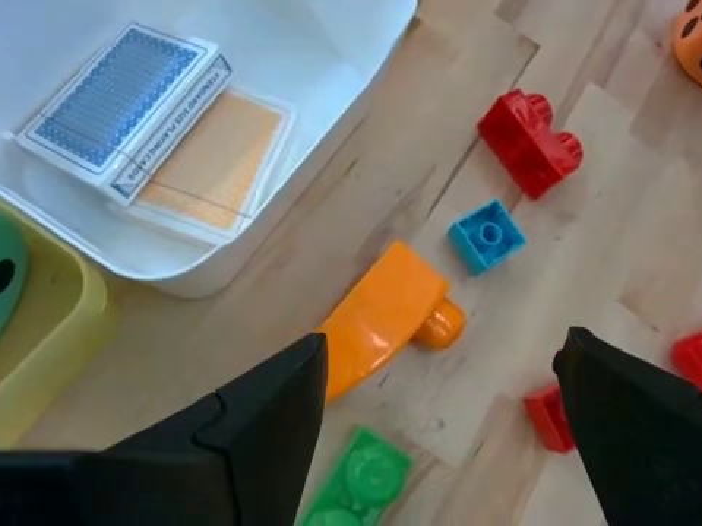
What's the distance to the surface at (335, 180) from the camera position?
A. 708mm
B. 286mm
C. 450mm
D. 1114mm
B
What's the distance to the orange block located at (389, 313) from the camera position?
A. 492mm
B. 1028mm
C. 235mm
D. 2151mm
C
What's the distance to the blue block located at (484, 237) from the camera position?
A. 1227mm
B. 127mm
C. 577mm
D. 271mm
D
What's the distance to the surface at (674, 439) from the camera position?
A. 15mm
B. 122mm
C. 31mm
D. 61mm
D
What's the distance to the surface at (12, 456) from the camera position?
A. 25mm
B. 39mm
B
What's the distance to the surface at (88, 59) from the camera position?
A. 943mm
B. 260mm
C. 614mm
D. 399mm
B
